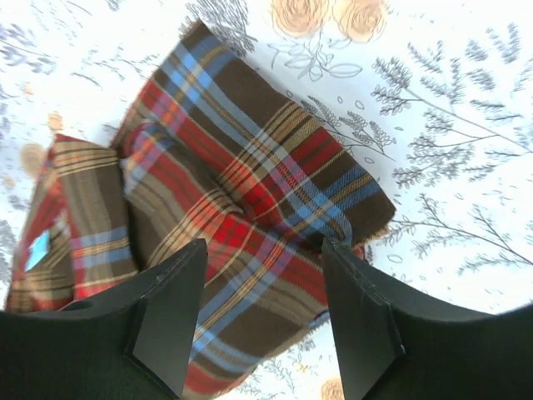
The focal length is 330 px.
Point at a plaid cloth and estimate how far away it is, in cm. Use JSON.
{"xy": [215, 158], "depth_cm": 20.8}
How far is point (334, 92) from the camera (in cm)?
21.3
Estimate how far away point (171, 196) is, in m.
0.20
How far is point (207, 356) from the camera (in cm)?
22.6
